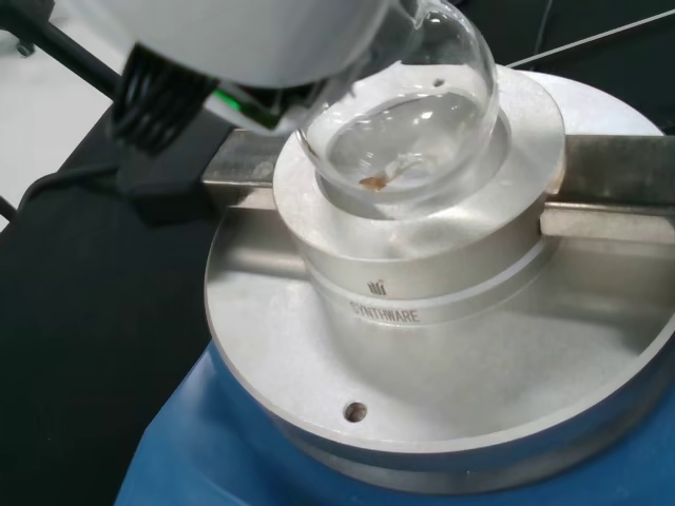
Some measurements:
Prompt: Can you tell me whether the spot at pixel <523, 411> or the spot at pixel <222, 352> is closer to the camera?
Response: spot at pixel <523, 411>

Prompt: Which is closer to where the photo was taken from, the silver block at <422, 296> or the spot at pixel <41, 486>?
Response: silver block at <422, 296>

Prompt: Between the spot at pixel <392, 275> and the silver block at <422, 296>, how far is it (centimeters)? Number only.
Response: 1.0

Prompt: closer to camera: the spot at pixel <459, 200> or the spot at pixel <170, 237>?
Response: spot at pixel <459, 200>

